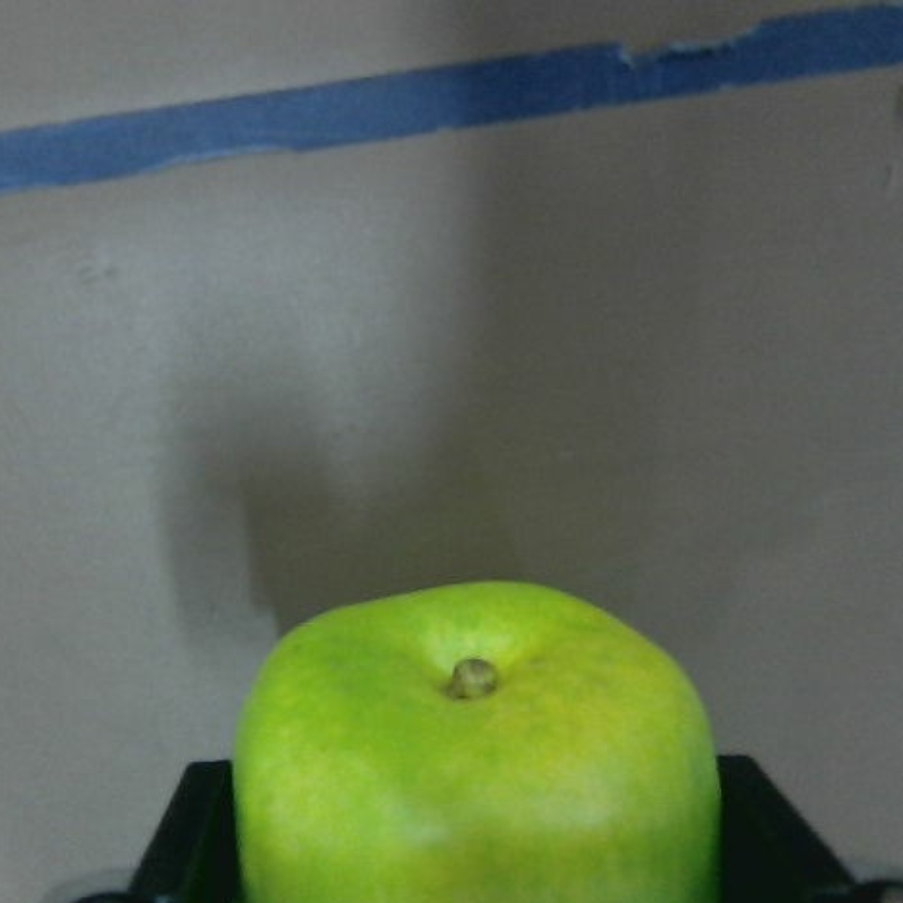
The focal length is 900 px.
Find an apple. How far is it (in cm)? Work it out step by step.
Pixel: (482, 755)
Edges: (233, 755), (714, 755)
Span in the image = 714 - 233 = 481 px
Physical span ≈ 7.1 cm
Distance from the camera = focal length * physical span / span in the image = 900 * 7.1 / 481 = 13.3 cm
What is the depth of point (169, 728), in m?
0.184
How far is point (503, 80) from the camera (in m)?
0.147
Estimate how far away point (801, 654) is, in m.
0.182
